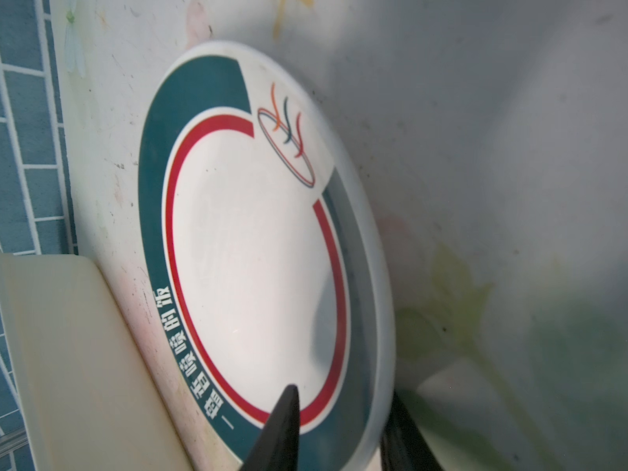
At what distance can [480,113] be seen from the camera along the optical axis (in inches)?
2.35

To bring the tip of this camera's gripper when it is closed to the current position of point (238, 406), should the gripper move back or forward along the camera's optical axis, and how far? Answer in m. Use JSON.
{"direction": "forward", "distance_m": 0.054}

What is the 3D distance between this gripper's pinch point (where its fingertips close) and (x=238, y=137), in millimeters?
101

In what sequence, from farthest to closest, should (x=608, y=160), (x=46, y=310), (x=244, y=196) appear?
(x=46, y=310) > (x=244, y=196) > (x=608, y=160)

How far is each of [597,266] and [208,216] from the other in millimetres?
147

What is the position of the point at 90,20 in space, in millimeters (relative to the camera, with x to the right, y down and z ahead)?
(-185, -168, 246)

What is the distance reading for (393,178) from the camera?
0.077 m

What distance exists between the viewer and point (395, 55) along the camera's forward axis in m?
0.072

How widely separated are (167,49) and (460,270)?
18.9 cm

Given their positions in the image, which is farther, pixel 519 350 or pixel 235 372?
pixel 235 372

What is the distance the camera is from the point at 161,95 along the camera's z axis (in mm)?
140

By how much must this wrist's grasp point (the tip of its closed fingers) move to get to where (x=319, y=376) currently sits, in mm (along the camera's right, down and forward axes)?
(-4, -4, 8)

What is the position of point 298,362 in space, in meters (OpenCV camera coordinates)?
(-0.006, 0.050, 0.109)

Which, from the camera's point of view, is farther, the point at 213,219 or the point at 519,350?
the point at 213,219

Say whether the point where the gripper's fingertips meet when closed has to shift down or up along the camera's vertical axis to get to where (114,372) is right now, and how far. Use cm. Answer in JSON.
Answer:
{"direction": "down", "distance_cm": 8.3}

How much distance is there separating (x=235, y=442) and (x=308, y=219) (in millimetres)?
130

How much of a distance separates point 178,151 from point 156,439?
10.74 inches

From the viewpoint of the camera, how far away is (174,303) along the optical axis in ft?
0.614

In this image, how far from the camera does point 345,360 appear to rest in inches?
3.43

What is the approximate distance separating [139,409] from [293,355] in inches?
10.56

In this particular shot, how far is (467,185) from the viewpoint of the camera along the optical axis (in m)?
0.064

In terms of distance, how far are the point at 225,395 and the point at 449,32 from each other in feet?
0.591

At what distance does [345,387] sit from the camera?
8.7 cm

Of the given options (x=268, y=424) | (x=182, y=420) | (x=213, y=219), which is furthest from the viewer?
(x=182, y=420)

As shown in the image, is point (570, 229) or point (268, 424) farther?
point (268, 424)

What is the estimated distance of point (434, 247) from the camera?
0.071 m

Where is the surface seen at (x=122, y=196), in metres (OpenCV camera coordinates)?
(-0.181, -0.035, 0.271)
